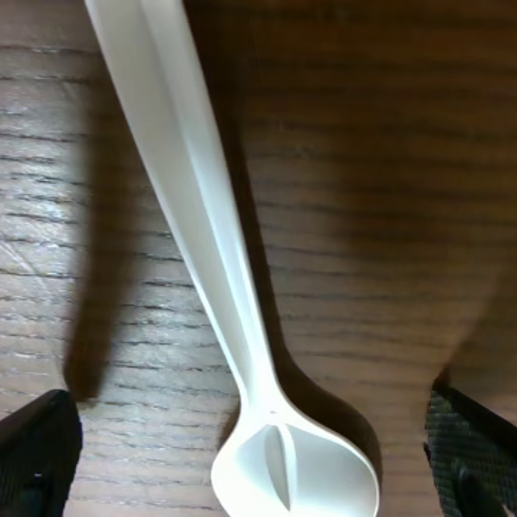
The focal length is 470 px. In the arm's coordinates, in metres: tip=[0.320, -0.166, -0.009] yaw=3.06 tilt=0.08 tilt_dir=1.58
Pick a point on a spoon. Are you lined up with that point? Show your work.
Spoon: at (292, 471)
Going straight down, the gripper lands at: (243, 422)
Error right in the image ≈ 0.011 m
Error up in the image ≈ -0.015 m
Image right, in the arm's axes = (cos(yaw), sin(yaw)) = (cos(3.06), sin(3.06)) = (-0.997, 0.082)
Image up, in the arm's axes = (-sin(yaw), cos(yaw)) = (-0.082, -0.997)
Move = error right * image right + error up * image up = 0.011 * (-0.997, 0.082) + (-0.015) * (-0.082, -0.997) = (-0.010, 0.016) m
Goal = tip + move = (0.320, -0.166) + (-0.010, 0.016) = (0.310, -0.150) m
Distance to move = sqrt((-0.010)^2 + 0.016^2) = 0.019 m
Lined up (within 0.02 m)? 0.019 < 0.02, so yes
